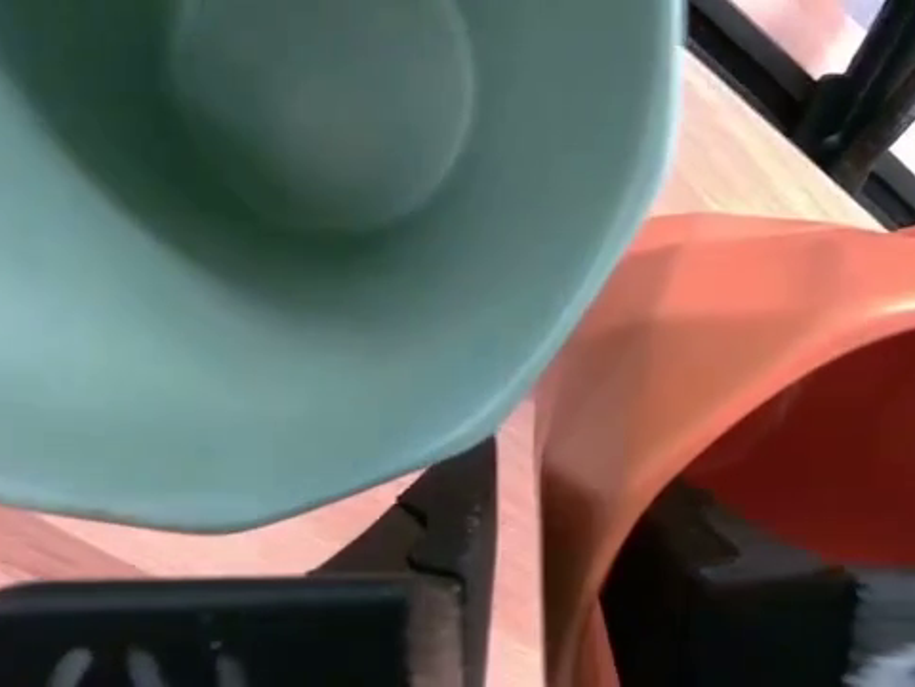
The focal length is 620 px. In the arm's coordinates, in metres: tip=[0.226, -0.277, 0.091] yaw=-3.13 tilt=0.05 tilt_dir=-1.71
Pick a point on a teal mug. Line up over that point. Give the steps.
Teal mug: at (243, 228)
Spot straight below the gripper: (542, 450)
Offset right in the picture ~ -0.060 m
Offset up in the picture ~ 0.036 m
Picture right, in the arm's axes = (cos(yaw), sin(yaw)) = (cos(-3.13), sin(-3.13)) = (-1.000, -0.012)
Picture up, in the arm's axes = (-sin(yaw), cos(yaw)) = (0.012, -1.000)
Move = offset right * picture right + offset up * picture up = -0.060 * (-1.000, -0.012) + 0.036 * (0.012, -1.000) = (0.060, -0.035) m
Goal = tip + move = (0.226, -0.277) + (0.060, -0.035) = (0.286, -0.312) m
Distance to move = sqrt(0.060**2 + (-0.035)**2) = 0.069 m
Lined up to begin with (within 0.02 m)? 0.069 >= 0.02, so no
